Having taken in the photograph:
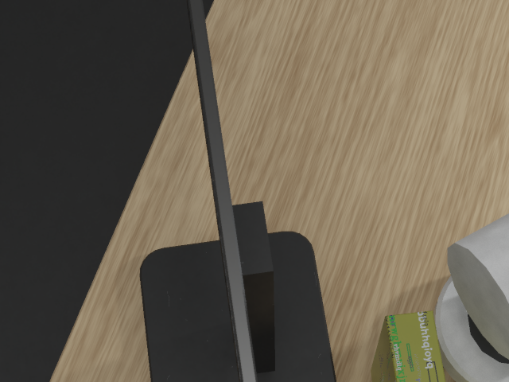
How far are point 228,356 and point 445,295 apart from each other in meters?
0.209

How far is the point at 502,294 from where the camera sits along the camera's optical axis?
87.7 cm

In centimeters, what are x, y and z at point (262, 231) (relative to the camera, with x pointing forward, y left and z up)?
(84.0, -0.6, -2.9)

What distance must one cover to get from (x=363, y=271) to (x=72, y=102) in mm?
945

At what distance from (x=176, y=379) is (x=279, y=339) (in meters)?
0.103

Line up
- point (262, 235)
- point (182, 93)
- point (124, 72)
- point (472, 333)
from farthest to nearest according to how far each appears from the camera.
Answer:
point (124, 72) > point (182, 93) > point (472, 333) > point (262, 235)

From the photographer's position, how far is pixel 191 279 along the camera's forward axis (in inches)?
43.79

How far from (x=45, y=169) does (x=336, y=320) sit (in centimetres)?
90.9

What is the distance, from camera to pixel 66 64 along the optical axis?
1.974 metres

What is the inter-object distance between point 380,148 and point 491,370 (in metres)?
0.258

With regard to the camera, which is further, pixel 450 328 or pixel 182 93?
pixel 182 93

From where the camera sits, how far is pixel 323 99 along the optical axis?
1.200 m

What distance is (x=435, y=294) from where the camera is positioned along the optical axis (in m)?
1.112

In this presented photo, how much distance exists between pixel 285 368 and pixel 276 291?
2.98 inches

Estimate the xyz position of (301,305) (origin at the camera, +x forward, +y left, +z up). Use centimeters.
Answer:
(109.9, -4.5, -10.9)

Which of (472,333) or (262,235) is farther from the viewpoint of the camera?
(472,333)

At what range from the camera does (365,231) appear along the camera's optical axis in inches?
44.85

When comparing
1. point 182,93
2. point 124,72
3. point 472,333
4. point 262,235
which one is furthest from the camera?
point 124,72

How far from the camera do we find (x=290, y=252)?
112.1cm

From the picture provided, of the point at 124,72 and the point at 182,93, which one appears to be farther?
the point at 124,72

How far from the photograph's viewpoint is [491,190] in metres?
1.154

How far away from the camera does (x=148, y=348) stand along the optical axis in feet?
3.565

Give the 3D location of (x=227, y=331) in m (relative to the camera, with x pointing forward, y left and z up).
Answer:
(1.091, 0.025, -0.132)
